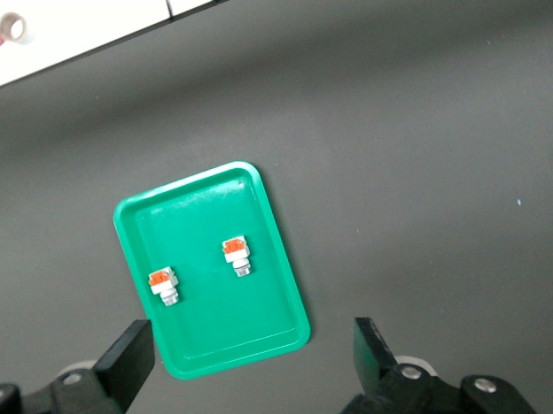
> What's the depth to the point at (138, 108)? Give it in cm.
~59.6 centimetres
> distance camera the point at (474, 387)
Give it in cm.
~9.5 centimetres
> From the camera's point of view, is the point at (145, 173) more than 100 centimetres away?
nope
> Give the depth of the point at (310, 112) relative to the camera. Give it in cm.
~57.3 centimetres
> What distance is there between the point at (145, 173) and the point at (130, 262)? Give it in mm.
~156 millimetres
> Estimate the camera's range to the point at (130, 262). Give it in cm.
~58.8 centimetres
